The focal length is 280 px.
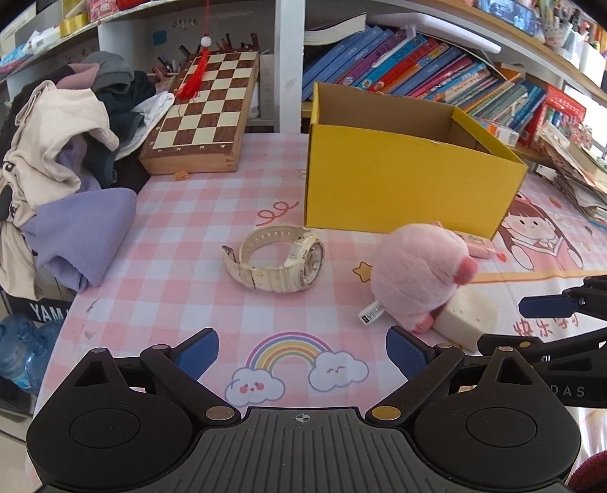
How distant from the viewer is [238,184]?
36.7 cm

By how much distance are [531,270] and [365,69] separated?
1.580ft

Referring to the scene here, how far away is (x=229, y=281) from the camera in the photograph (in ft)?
0.834

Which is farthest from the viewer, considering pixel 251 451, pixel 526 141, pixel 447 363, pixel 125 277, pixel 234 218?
pixel 526 141

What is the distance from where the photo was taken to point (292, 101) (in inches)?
17.95

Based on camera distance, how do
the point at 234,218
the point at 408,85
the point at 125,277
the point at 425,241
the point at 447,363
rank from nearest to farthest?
the point at 447,363
the point at 425,241
the point at 125,277
the point at 234,218
the point at 408,85

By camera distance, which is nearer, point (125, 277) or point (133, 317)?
point (133, 317)

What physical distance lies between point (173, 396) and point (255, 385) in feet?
0.443

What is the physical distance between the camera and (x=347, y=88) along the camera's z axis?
0.372 metres

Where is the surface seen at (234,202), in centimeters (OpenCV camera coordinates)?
(-8.7, -7.4, 33.8)

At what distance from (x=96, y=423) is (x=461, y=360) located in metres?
0.109

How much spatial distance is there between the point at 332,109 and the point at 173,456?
0.457m

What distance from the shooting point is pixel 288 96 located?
44.9 centimetres

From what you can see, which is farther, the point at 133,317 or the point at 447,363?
the point at 133,317

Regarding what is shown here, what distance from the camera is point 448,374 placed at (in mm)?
74

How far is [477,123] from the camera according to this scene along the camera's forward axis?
1.031 feet

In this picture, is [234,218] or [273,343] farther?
[234,218]

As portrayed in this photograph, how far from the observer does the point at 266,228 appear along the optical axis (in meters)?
0.275

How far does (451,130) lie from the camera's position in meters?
0.392

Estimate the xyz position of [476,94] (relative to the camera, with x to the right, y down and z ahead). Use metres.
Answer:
(0.405, -0.395, 0.491)

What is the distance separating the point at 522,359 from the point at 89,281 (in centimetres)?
34.9

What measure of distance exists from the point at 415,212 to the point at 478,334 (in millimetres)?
145

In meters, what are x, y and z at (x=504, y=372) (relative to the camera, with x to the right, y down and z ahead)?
(0.070, 0.039, 0.076)
